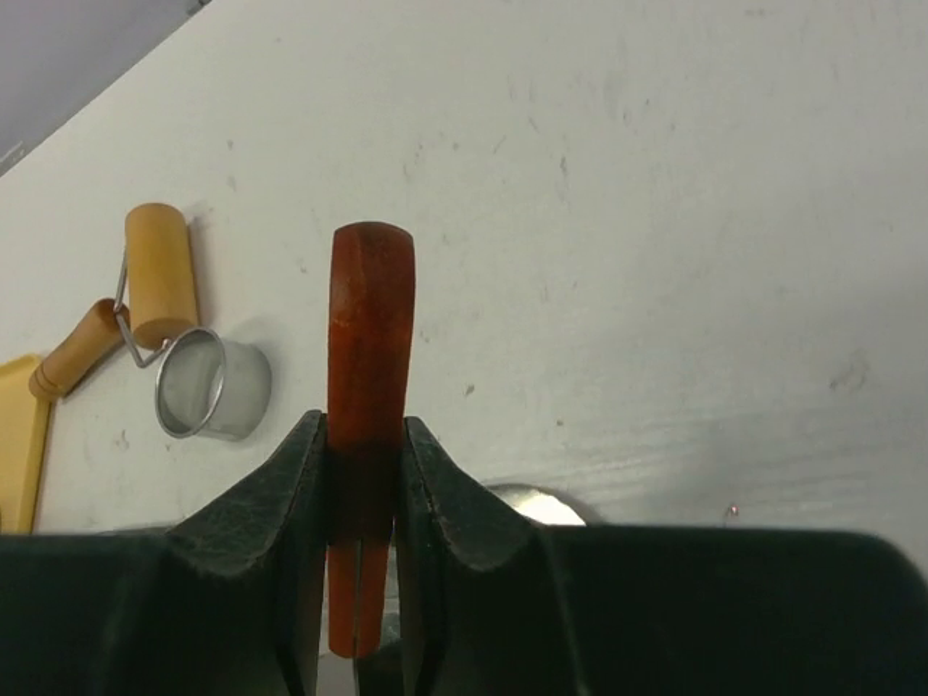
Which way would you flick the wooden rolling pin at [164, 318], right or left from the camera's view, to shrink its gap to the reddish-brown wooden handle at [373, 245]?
right
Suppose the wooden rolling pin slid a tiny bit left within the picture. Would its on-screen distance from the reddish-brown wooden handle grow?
yes
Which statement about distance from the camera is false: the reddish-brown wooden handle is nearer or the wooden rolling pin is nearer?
the wooden rolling pin is nearer
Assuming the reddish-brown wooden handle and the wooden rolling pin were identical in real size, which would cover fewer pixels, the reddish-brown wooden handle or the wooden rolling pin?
the wooden rolling pin
